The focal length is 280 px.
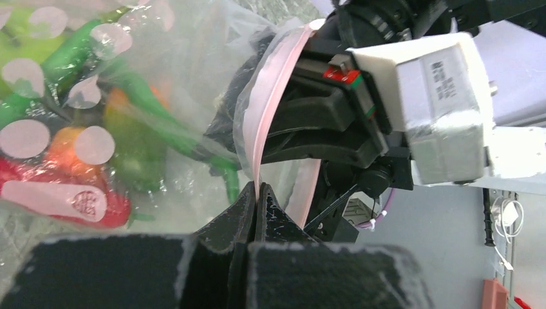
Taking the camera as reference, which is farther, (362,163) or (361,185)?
(361,185)

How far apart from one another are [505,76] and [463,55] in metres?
0.513

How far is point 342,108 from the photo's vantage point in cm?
14.0

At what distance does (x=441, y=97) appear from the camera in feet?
0.334

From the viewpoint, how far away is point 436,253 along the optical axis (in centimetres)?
51.0

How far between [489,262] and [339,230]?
0.422m

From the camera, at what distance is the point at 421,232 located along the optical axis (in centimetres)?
50.3

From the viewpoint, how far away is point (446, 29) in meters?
0.182

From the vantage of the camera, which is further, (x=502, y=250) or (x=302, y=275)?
(x=502, y=250)

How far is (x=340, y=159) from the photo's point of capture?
0.569 ft

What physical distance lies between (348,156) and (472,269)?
57.6 cm

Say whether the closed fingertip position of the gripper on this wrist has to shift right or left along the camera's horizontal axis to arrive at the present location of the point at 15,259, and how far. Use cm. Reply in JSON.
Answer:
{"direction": "left", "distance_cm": 21.8}

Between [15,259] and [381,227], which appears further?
[381,227]

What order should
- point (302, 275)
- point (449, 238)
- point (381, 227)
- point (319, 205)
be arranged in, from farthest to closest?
1. point (449, 238)
2. point (381, 227)
3. point (319, 205)
4. point (302, 275)

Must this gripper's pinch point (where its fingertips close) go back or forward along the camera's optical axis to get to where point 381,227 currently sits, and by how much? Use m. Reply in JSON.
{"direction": "forward", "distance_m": 0.306}

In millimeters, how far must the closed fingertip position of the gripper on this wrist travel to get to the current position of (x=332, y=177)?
266

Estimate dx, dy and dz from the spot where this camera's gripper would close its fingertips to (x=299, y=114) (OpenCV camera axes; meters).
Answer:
(0.021, -0.040, 0.004)

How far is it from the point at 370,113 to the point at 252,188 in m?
0.075

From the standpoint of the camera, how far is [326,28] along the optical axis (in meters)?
0.172

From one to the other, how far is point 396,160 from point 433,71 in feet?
0.687

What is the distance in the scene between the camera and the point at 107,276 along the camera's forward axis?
3.1 centimetres

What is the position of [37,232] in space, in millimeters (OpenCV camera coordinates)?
(-215, 69, 251)

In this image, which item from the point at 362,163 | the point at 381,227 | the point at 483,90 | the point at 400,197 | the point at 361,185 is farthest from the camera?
the point at 400,197

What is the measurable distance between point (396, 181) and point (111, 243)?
1.090 feet

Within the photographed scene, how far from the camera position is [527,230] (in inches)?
26.83

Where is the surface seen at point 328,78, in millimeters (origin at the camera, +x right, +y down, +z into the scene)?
(28, -39, 140)

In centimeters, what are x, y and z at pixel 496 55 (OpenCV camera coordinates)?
(37.4, -16.8, 45.9)
